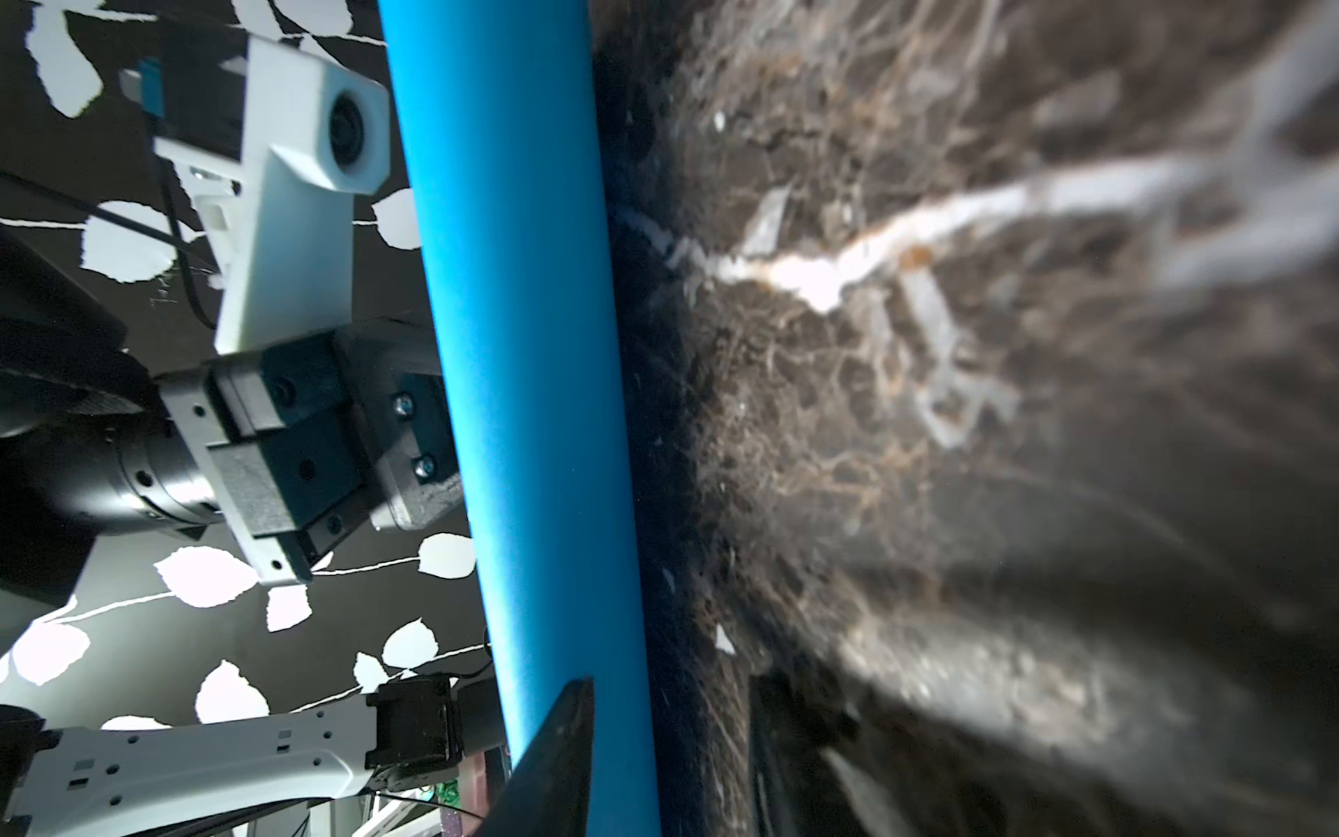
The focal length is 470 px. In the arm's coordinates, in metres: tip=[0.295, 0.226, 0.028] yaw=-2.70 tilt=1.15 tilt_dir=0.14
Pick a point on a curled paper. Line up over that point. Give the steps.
Curled paper: at (522, 363)
Where the gripper would land: (745, 668)
Offset right in the image: about -0.022 m
Offset up in the image: about 0.062 m
Image right, in the arm's axes = (cos(yaw), sin(yaw)) = (cos(-2.70), sin(-2.70)) = (-0.904, -0.427)
Image up, in the arm's axes = (-sin(yaw), cos(yaw)) = (0.427, -0.904)
Move = offset right * image right + offset up * image up = -0.022 * (-0.904, -0.427) + 0.062 * (0.427, -0.904) = (0.046, -0.047) m
New position = tip + move = (0.295, 0.226) + (0.046, -0.047) = (0.341, 0.179) m
Distance to move = sqrt(0.046^2 + (-0.047)^2) = 0.066 m
Lined up already (within 0.02 m)? 0.066 >= 0.02, so no
